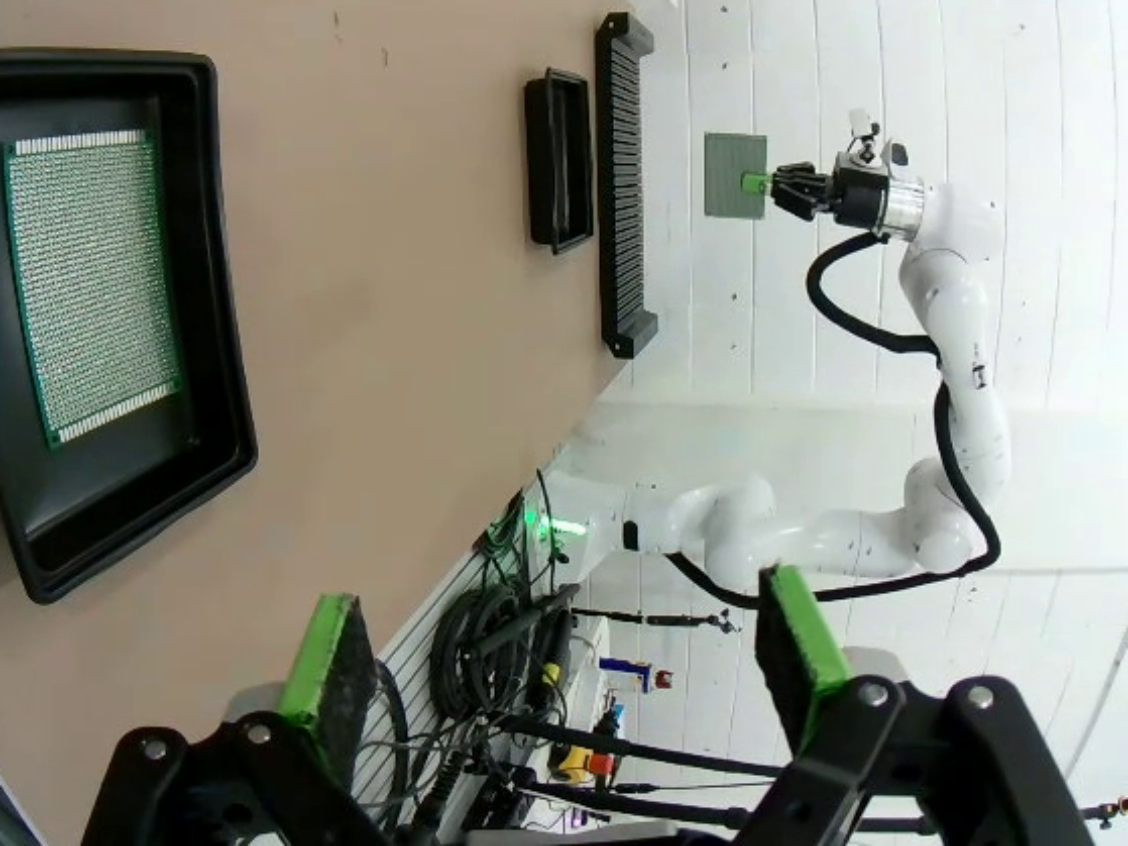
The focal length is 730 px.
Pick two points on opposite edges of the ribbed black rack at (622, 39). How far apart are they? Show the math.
Real size ≈ 48.4 cm
Edge pixels: (623, 12), (628, 358)
Apparent size = √((628 − 623)² + (358 − 12)²) = 346 px
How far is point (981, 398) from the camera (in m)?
0.853
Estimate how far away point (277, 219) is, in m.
0.365
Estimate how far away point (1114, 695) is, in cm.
210.1
